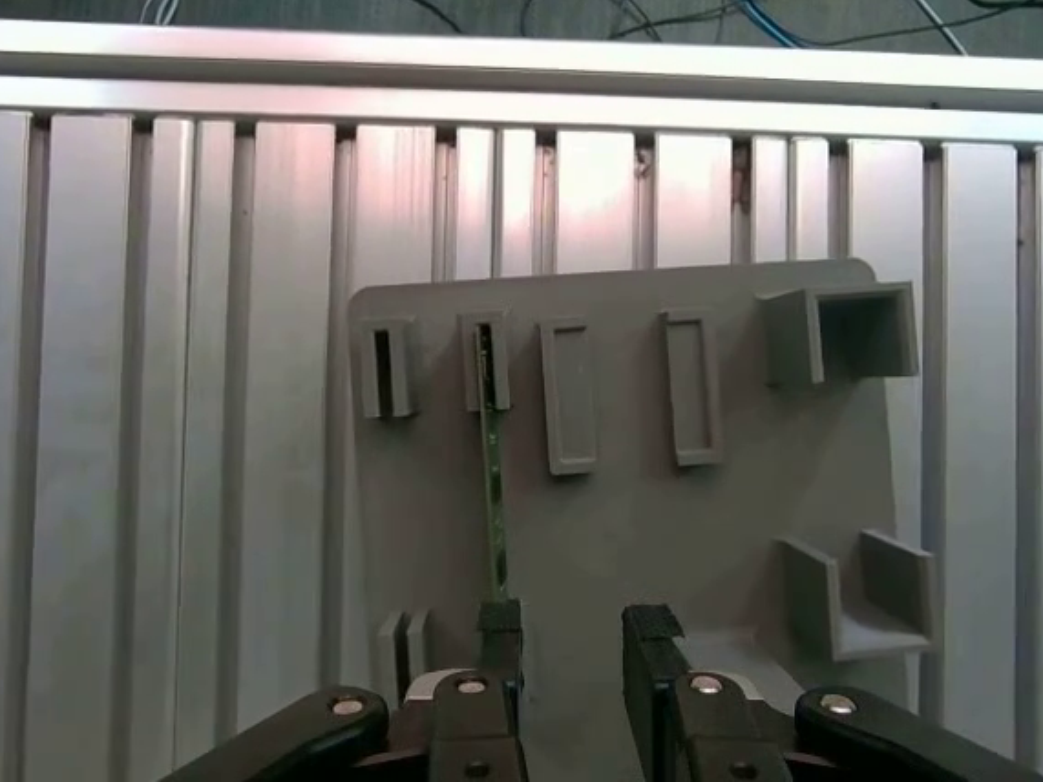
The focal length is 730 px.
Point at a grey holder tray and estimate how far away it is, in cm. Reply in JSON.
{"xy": [698, 444], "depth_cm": 27.0}
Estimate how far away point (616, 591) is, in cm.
27.6
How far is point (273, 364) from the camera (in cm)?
28.3
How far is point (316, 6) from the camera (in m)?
1.133
